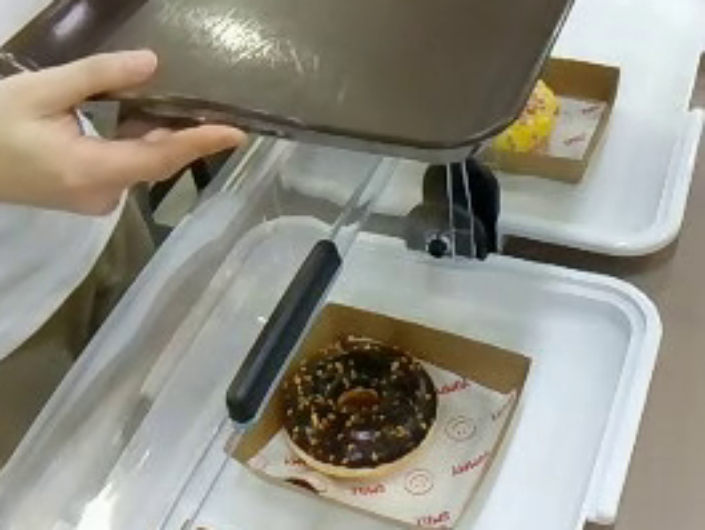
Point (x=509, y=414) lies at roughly 55.9 centimeters from the camera.
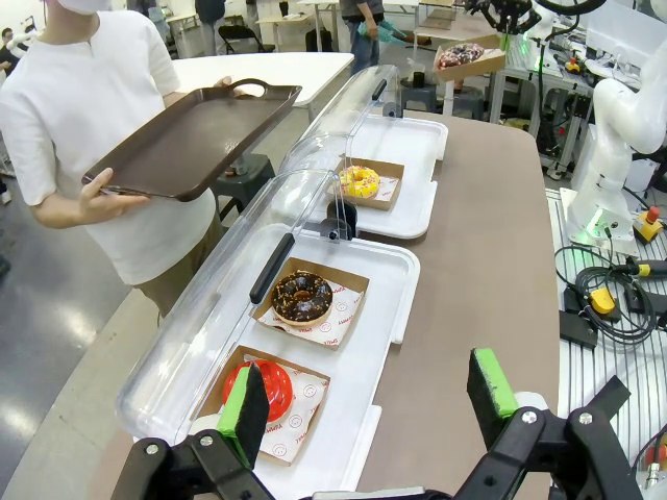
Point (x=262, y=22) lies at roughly 368.4 centimeters from the camera.
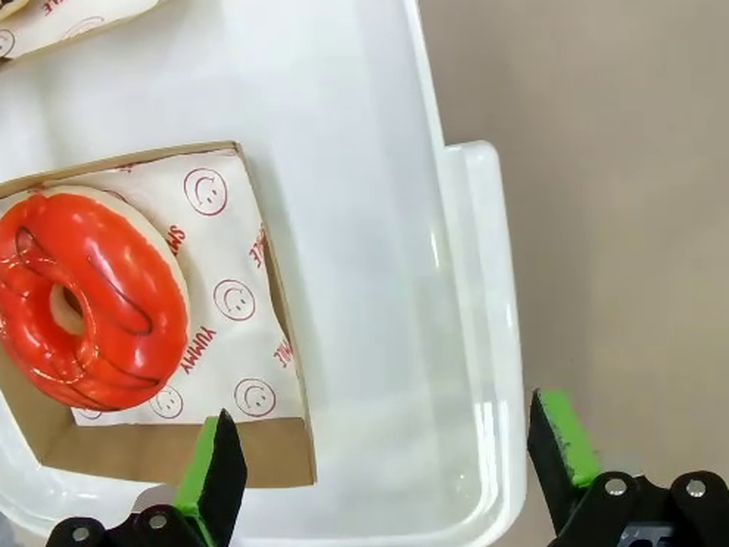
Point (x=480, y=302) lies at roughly 17.3 centimeters from the camera.
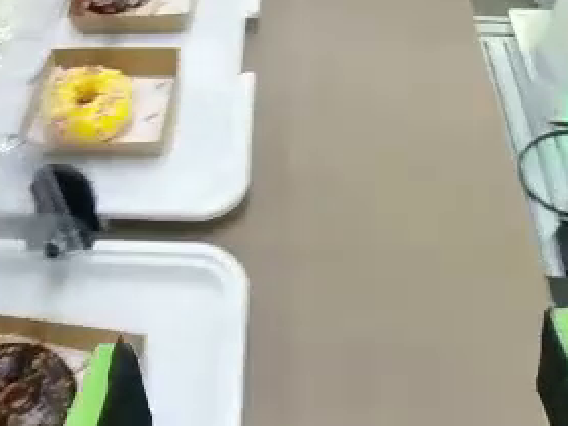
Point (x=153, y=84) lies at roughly 72.8 centimeters from the camera.
